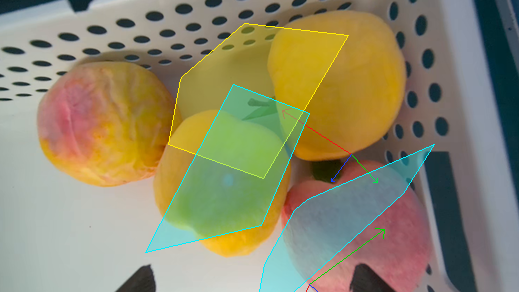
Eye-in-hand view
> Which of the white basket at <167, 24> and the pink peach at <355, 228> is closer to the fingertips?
pink peach
